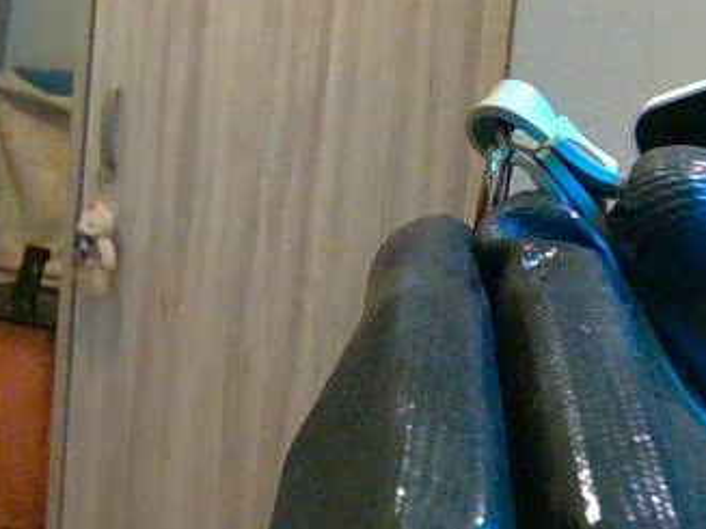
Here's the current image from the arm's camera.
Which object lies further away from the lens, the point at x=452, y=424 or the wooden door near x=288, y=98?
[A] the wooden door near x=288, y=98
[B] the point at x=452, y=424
A
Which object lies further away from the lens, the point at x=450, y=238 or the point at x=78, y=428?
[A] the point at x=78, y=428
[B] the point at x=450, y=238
A
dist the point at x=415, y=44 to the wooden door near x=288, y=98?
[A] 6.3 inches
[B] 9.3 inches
A
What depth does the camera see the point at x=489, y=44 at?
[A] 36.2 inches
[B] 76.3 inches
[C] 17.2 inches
A
